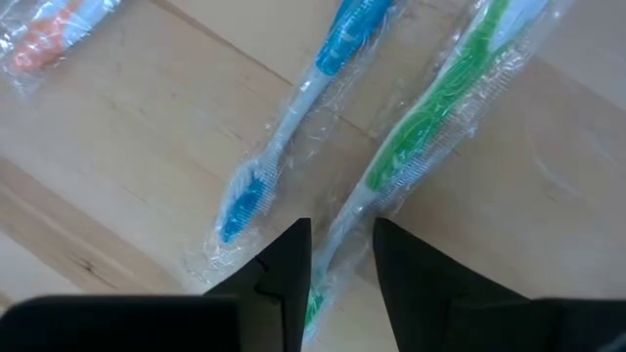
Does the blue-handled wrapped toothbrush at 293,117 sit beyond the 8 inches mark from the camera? no
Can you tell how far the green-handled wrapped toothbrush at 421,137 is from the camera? The depth of the green-handled wrapped toothbrush at 421,137 is 3.6 inches.
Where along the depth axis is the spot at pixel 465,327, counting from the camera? Relative to the camera, the spot at pixel 465,327 sits at a depth of 2.1 inches.
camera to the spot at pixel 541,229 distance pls The z-distance from the camera to the spot at pixel 541,229 is 3.7 inches.
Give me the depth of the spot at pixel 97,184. The spot at pixel 97,184 appears at a camera distance of 5.0 inches.
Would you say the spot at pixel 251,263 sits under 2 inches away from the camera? no
